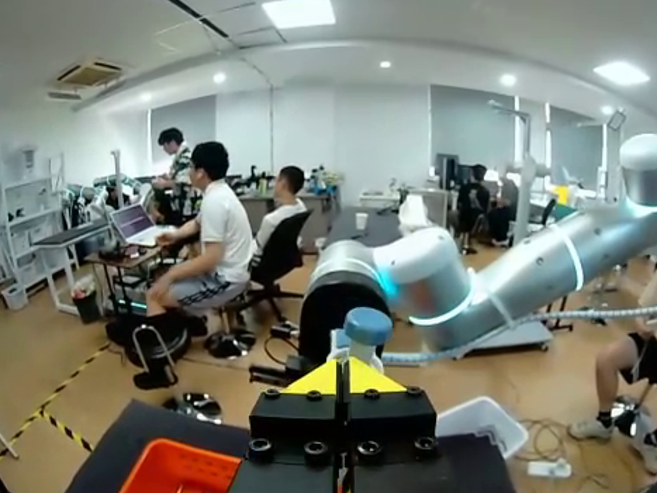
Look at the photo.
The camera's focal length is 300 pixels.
Which one is farther, camera-wise: the spot at pixel (576, 204) or the spot at pixel (280, 275)?
[A] the spot at pixel (576, 204)
[B] the spot at pixel (280, 275)
=> A
Find out if the spot at pixel (374, 93) is farther than 8 feet from the camera
[A] No
[B] Yes
=> B
how far apart the spot at pixel (215, 240) and the spot at pixel (576, 204)
[A] 6.1 feet
[B] 12.7 feet
=> B
How much extra depth does the spot at pixel (452, 131) have over the spot at pixel (215, 240)?
[A] 33.7 feet
[B] 9.8 feet
[C] 18.2 feet
=> B
closest to cam between the spot at pixel (486, 199) and the spot at pixel (403, 162)?
[A] the spot at pixel (486, 199)
[B] the spot at pixel (403, 162)
=> A
need distance the spot at pixel (280, 275) to the spot at pixel (486, 199)
[A] 16.9 feet
[B] 52.2 feet
[C] 9.6 feet
[D] 29.6 feet
=> C
What is the direct line distance between the spot at pixel (374, 93) and the spot at pixel (452, 131)?
[A] 4.8 feet
[B] 8.8 feet
=> A
